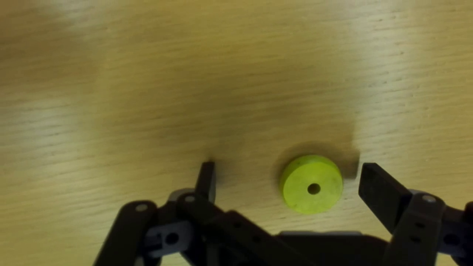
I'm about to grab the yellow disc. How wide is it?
3.7 cm
